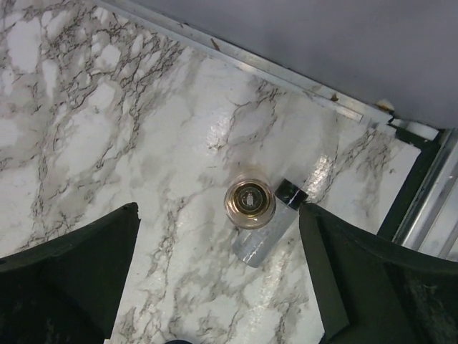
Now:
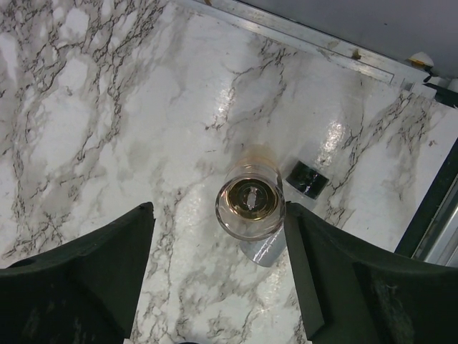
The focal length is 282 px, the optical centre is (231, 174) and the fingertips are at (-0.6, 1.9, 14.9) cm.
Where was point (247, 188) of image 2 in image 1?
[247, 191]
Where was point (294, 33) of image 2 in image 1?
[285, 77]
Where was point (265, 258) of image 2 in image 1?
[253, 259]
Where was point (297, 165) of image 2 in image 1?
[283, 182]
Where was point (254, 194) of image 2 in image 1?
[251, 196]
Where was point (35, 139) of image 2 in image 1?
[61, 147]
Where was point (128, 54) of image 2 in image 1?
[150, 83]
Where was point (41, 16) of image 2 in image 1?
[81, 49]
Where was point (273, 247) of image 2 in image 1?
[260, 250]
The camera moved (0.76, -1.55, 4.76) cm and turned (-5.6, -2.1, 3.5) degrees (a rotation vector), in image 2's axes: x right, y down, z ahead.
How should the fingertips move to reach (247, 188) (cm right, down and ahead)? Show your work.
Same point in image 1: (247, 191)
Lens distortion: small
With the camera's turn undone = (247, 191) rotated by (5.6, 2.1, -3.5) degrees = (258, 162)
Parallax in y = 162 - 188 = -26 px
Pixels from centre = 162 - 174 = -12 px
Depth = (focal length * move down - pixels from centre * move ahead) / parallax = (282 * (-1.55) - (-12) * 4.76) / (-26) = (-437.1 - (-57.12)) / (-26) = -379.98 / (-26) = 14.6 cm
Right of the camera = (x - centre x) * depth / focal length = (247 - 231) * 14.6 / 282 = 0.8 cm
Down from the camera = (y - centre y) * depth / focal length = (188 - 174) * 14.6 / 282 = 0.7 cm
Offset = (right, down, depth) - fingertips = (0.8, 0.7, 14.6) - (-0.6, 1.9, 14.9) = (1.4, -1.2, -0.3) cm
Would closing now pinch that exact spot? maybe
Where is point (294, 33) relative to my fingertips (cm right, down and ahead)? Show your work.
Same point in image 1: (285, 77)
Lens distortion: small
With the camera's turn undone = (285, 77) rotated by (5.6, 2.1, -3.5) degrees = (291, 40)
Parallax in y = 40 - 33 = 7 px, too small to triangulate
Depth: about 24.6 cm
Right of the camera = (x - centre x) * depth / focal length = (294 - 231) * 24.6 / 282 = 5.5 cm
Down from the camera = (y - centre y) * depth / focal length = (33 - 174) * 24.6 / 282 = -12.3 cm
Offset = (right, down, depth) - fingertips = (5.5, -12.3, 24.6) - (-0.6, 1.9, 14.9) = (6.1, -14.2, 9.7) cm
Would closing now pinch that exact spot? no
